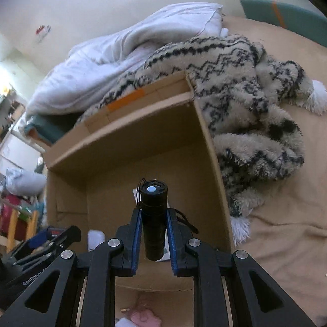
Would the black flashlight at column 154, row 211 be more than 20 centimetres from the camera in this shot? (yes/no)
No.
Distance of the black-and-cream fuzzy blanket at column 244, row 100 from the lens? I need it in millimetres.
Roughly 192 millimetres.
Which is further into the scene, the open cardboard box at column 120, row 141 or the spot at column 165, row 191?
The open cardboard box at column 120, row 141.
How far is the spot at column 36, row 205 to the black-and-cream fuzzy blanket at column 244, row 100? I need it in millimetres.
Roughly 2041 millimetres.
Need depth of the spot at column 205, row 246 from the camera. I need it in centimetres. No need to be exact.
Roughly 7 centimetres.
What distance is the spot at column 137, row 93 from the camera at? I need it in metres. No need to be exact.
Roughly 0.32 metres.
